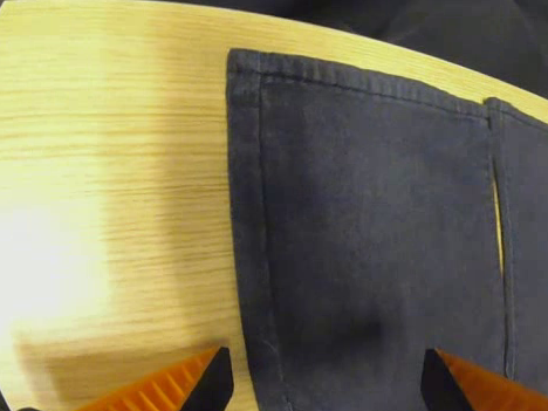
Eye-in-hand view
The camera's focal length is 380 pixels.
**Question:** Find how much deeper point x=529, y=186 is than point x=159, y=83 in this image. Report lengths in mm. Reply in plain English.
**Answer:** Depth-wise, point x=529, y=186 exceeds point x=159, y=83 by 127 millimeters.

**Question:** How far is point x=453, y=340 from me, looking through this camera? Report lengths in mm. Reply in plain English.
**Answer:** Looking through the camera, point x=453, y=340 is about 219 millimeters away.

**Question:** How much farther off is point x=533, y=334 than the light wooden table seen at x=97, y=171? Report lengths in mm. Reply in plain English.
**Answer:** Along the viewing axis, point x=533, y=334 lies beyond the light wooden table seen at x=97, y=171 by 121 millimeters.

**Question:** camera distance: point x=392, y=371 less than point x=381, y=22? Write 1 for yes and 0 for no.
**Answer:** 1

**Question:** For this image, determine the depth of point x=363, y=310. Report lengths in mm. Reply in plain English.
**Answer:** The distance from the camera to point x=363, y=310 comes out to 191 millimeters.

**Question:** Roughly how far is point x=529, y=186 from the light wooden table seen at x=97, y=171 in the actual scene? Report lengths in mm. Reply in plain English.
**Answer:** Measured point to point, point x=529, y=186 and the light wooden table seen at x=97, y=171 are 346 millimeters apart.

**Question:** What is the distance between point x=533, y=334 and point x=392, y=371, measured point to point? Report lengths in mm. Reply in plain English.
**Answer:** Taking depth into account, point x=533, y=334 and point x=392, y=371 are 190 millimeters apart.

